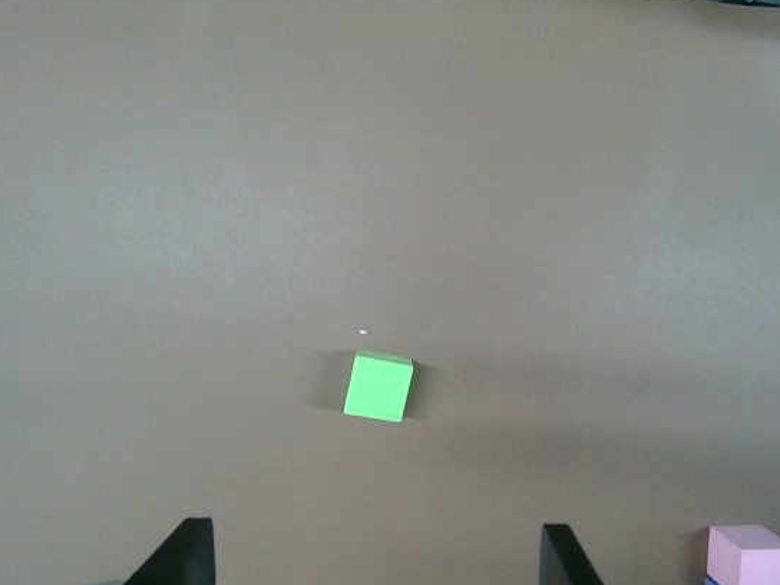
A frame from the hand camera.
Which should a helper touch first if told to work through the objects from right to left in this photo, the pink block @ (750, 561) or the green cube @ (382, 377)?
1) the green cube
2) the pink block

2

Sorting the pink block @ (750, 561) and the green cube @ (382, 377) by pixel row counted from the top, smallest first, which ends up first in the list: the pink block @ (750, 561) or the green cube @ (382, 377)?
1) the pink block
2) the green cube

2

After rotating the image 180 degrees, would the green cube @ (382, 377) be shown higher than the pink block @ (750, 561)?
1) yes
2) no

2

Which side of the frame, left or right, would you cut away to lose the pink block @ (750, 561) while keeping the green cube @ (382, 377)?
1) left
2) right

2

